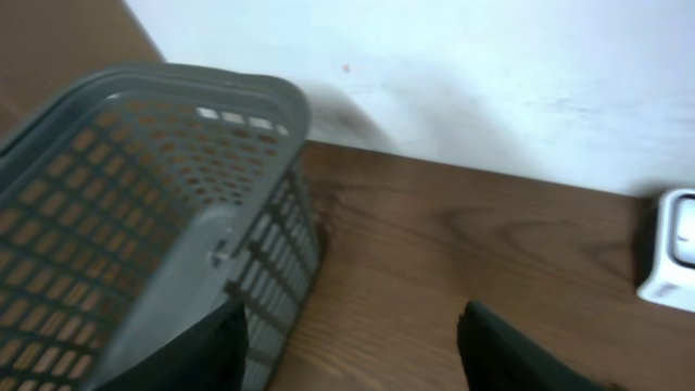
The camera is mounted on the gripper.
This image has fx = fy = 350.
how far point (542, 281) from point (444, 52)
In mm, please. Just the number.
318
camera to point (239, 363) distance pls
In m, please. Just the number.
0.093
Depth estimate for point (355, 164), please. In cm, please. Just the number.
61.3
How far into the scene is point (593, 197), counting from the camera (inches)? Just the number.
20.1
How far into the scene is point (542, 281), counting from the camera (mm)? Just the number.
457
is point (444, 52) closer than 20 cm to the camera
no
